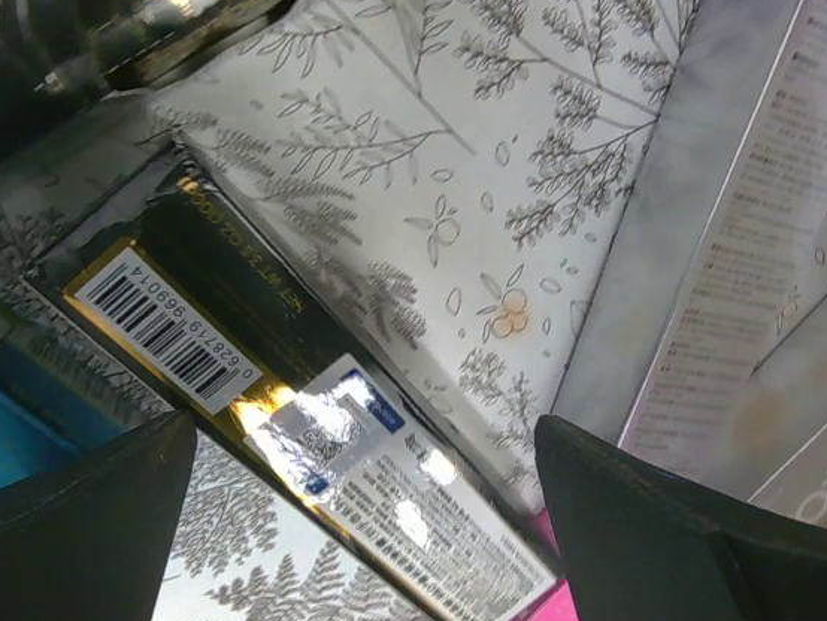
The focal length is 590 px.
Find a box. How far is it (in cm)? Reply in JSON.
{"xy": [753, 151], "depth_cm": 16.3}
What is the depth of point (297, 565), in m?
0.224
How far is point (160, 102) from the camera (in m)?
0.155
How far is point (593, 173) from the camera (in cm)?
19.5
